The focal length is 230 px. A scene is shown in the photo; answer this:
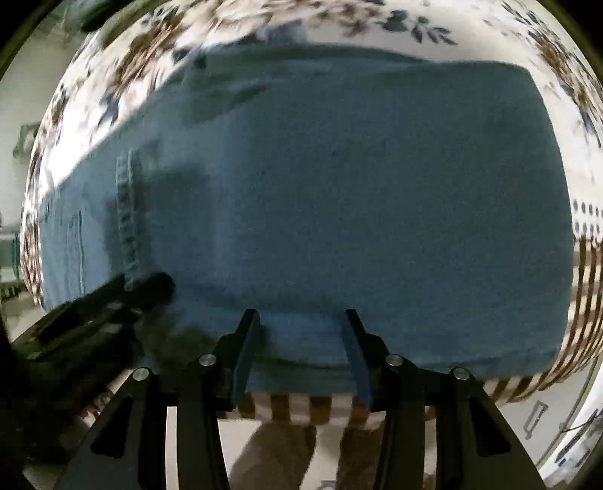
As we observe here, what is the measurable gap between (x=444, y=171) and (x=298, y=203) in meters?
0.091

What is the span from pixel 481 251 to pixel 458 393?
0.315ft

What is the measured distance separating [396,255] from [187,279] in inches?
5.60

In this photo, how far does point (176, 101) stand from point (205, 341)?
195 millimetres

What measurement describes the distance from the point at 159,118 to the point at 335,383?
0.817 ft

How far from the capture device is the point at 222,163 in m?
0.140

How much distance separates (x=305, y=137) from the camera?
0.126 metres

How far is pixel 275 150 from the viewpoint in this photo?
132 mm

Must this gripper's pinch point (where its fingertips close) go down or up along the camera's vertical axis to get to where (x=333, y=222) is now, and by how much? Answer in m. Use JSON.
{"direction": "up", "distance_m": 0.056}

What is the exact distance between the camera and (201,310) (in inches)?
6.01

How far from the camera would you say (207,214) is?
0.146 m

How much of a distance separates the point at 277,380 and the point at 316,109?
0.178 metres

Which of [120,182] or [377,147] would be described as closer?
[377,147]

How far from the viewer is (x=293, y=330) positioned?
0.139 m

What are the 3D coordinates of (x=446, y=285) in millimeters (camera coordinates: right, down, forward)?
(88, 18, 119)

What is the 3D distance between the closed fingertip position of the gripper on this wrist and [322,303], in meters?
0.016

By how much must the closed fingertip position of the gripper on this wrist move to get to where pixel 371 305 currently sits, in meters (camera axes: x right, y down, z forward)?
(0.041, -0.008, 0.000)

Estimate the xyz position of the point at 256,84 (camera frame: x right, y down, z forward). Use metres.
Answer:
(-0.030, -0.119, 0.127)

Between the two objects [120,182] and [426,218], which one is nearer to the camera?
[426,218]

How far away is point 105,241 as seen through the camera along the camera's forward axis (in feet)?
0.577

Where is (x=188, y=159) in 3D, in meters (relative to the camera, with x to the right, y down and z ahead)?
(-0.081, -0.070, 0.144)

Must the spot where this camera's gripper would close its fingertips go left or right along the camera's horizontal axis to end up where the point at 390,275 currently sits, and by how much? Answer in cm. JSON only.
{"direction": "right", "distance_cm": 5.1}

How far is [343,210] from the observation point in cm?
12.9

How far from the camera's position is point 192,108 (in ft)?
0.458
